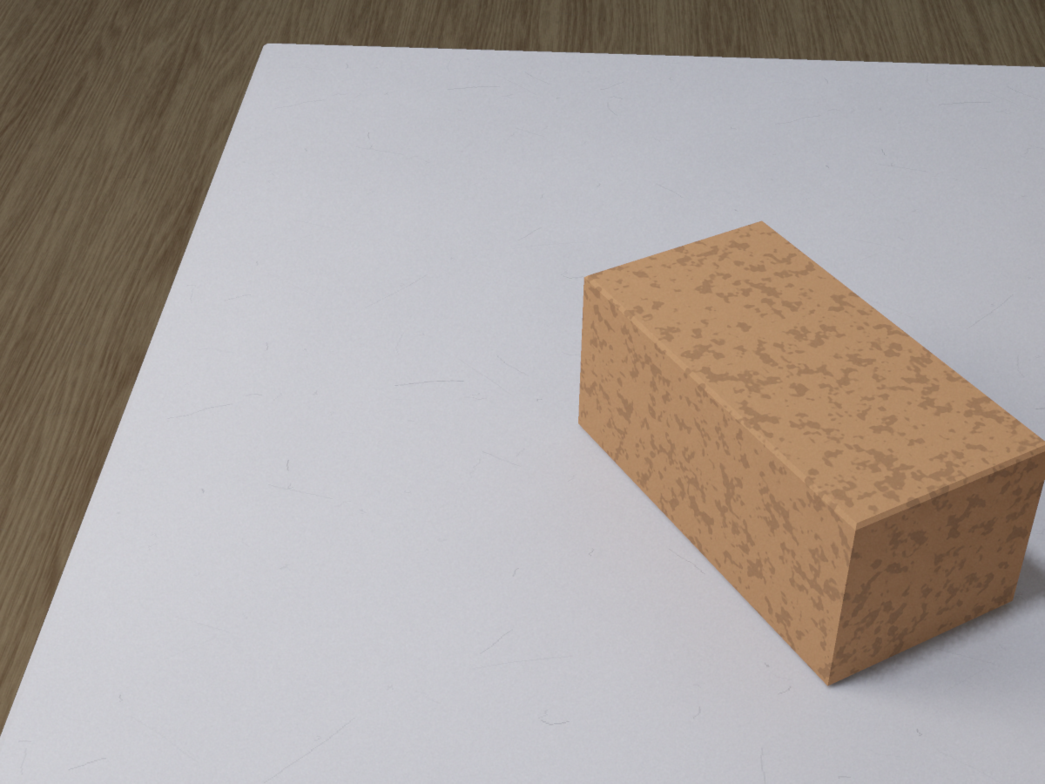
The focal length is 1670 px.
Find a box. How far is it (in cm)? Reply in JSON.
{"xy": [807, 446], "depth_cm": 32.2}
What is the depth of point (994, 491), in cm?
32.1
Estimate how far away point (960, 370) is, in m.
0.41
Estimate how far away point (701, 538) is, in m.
0.36
